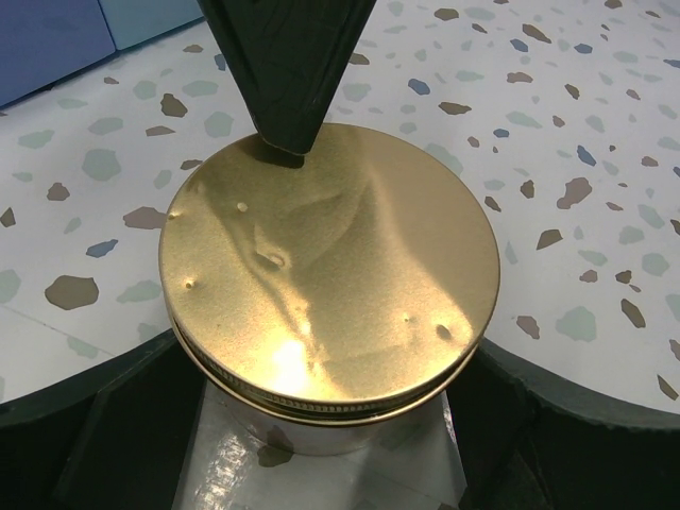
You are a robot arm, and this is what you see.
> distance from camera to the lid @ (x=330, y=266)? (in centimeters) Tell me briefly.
Measured from the camera, the lid @ (x=330, y=266) is 10 centimeters away.
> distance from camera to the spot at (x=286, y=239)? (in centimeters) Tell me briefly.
Measured from the camera, the spot at (x=286, y=239) is 10 centimeters away.
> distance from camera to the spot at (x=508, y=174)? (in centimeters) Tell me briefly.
Measured from the camera, the spot at (x=508, y=174) is 22 centimeters away.
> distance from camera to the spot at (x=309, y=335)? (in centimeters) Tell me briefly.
Measured from the camera, the spot at (x=309, y=335) is 9 centimeters away.
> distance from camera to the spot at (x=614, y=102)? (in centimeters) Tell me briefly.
Measured from the camera, the spot at (x=614, y=102) is 27 centimeters away.
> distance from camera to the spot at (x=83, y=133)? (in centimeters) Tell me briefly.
Measured from the camera, the spot at (x=83, y=133) is 20 centimeters away.
